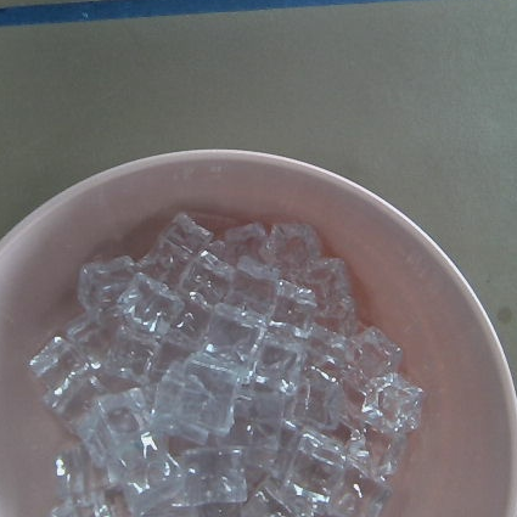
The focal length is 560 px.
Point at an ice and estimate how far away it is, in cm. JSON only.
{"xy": [104, 280], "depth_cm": 24.8}
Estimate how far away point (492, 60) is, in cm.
29.3
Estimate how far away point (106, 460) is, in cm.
23.8
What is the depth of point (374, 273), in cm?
23.3
